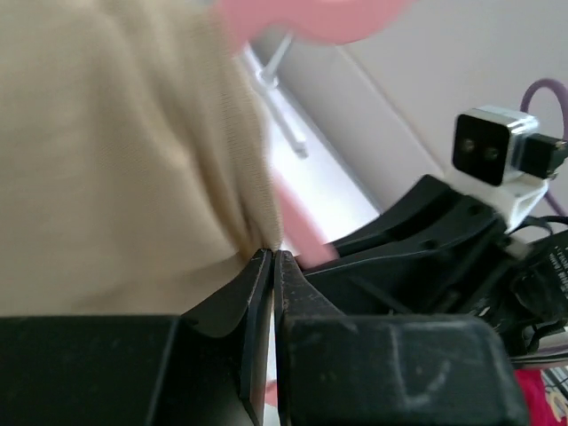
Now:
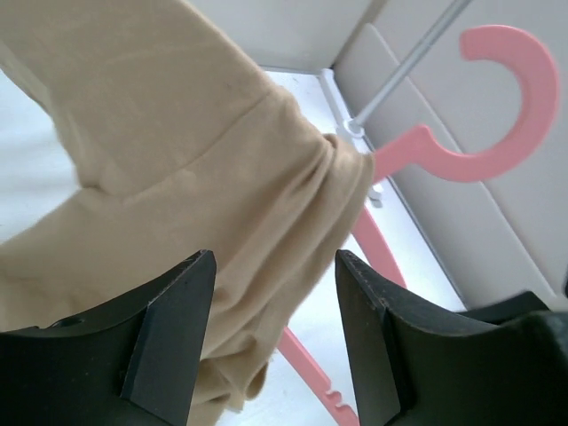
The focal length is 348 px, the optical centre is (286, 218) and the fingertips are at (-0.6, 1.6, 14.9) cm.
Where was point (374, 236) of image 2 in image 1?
[287, 201]
